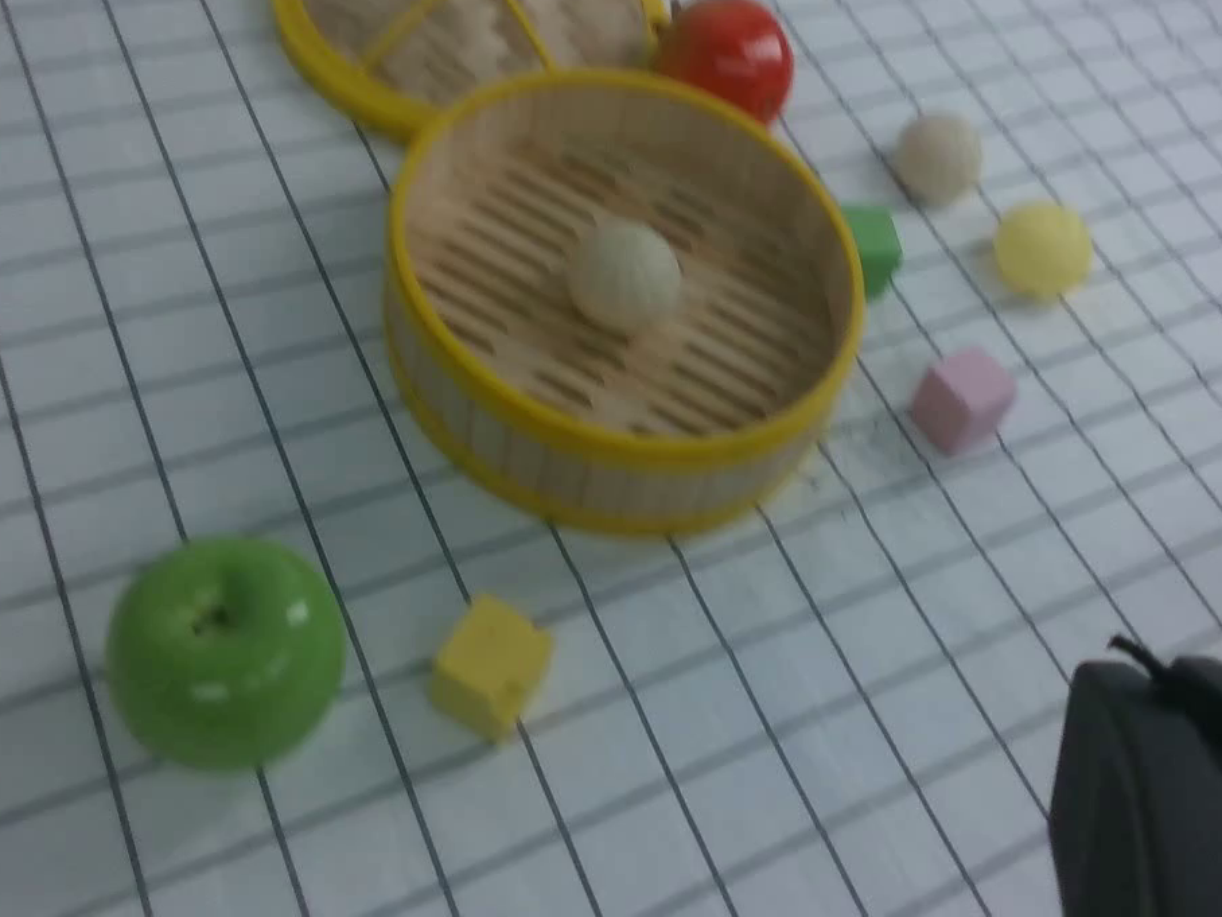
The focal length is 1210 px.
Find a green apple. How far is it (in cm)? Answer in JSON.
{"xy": [229, 632], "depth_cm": 40.7}
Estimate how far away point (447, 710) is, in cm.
47.4
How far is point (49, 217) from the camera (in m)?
0.559
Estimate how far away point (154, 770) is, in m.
0.442
